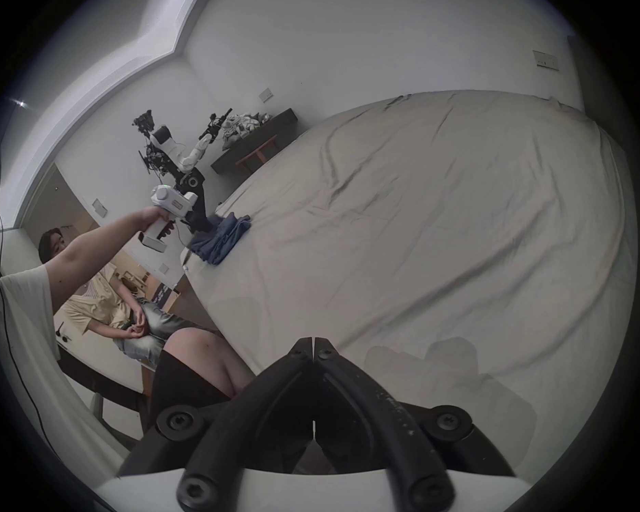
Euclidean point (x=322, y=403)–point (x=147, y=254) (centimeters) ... 249.2
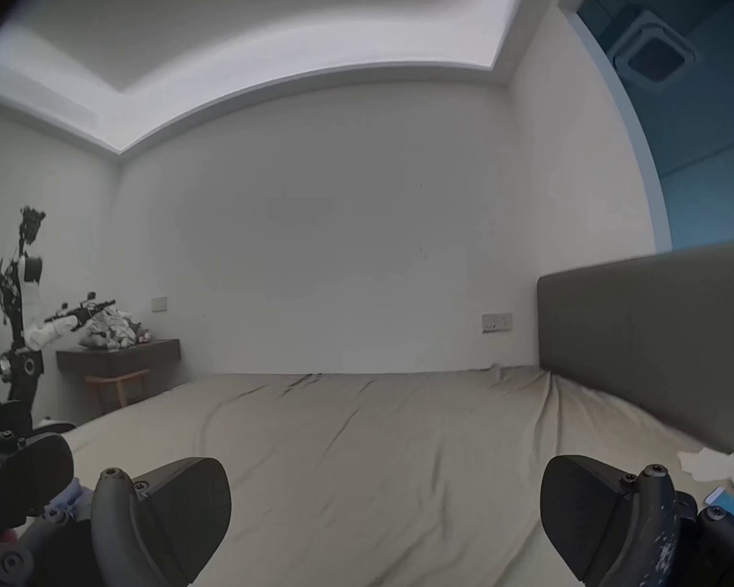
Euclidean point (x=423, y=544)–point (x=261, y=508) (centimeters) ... 31.3
